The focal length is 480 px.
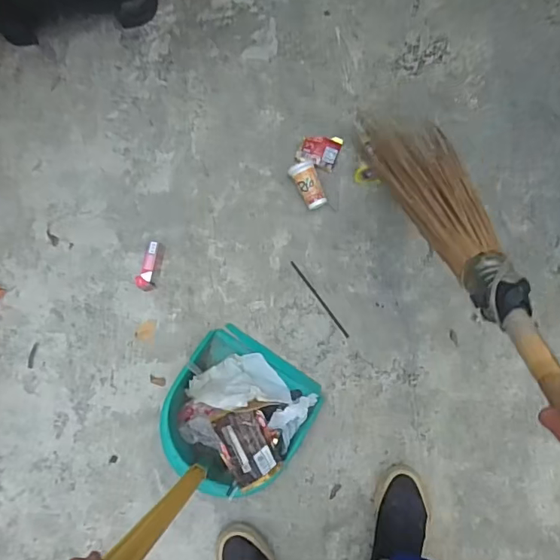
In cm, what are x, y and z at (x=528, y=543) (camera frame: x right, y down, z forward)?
(48.0, 50.8, 92.5)

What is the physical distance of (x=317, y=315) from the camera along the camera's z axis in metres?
1.007

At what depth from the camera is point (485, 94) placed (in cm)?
108.4

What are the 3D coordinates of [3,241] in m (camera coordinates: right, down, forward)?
(-0.611, -0.086, 1.058)

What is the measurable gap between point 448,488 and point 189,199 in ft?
2.612

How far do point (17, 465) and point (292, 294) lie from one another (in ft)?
2.220

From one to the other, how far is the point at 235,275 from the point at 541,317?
64.2 cm

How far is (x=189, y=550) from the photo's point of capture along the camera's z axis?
3.122ft

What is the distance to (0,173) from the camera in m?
1.081

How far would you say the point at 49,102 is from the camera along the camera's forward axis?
1.102m

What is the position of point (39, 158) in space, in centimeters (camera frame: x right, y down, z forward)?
(-54.0, -27.3, 107.6)

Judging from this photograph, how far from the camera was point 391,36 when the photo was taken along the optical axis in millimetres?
1110

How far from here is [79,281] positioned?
1040 mm

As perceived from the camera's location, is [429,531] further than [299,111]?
No

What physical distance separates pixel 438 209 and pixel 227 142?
54.4 cm

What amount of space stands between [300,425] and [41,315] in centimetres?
60.1

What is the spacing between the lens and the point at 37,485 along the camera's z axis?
993 mm

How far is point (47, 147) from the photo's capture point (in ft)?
3.556

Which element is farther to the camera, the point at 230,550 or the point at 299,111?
the point at 299,111

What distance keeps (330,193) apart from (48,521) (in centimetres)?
90.2

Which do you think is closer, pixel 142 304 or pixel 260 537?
pixel 260 537
